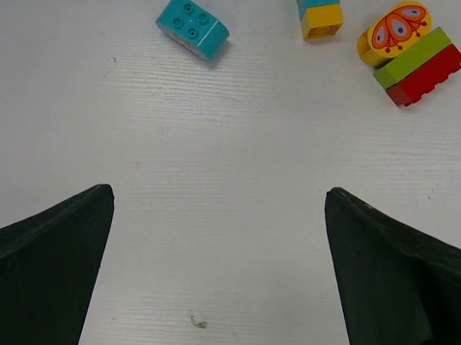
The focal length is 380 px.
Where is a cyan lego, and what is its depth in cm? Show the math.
Position in the image: (186, 21)
Endpoints: (165, 8), (221, 46)
Span in the image = sqrt((221 - 165)^2 + (46 - 8)^2) = 68 px
Real span: about 6.0 cm
Depth = focal length * real span / span in the image = 380 * 6.0 / 68 = 33.5 cm
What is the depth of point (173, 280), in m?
0.357
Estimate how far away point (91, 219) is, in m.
0.127
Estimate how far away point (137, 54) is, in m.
0.369
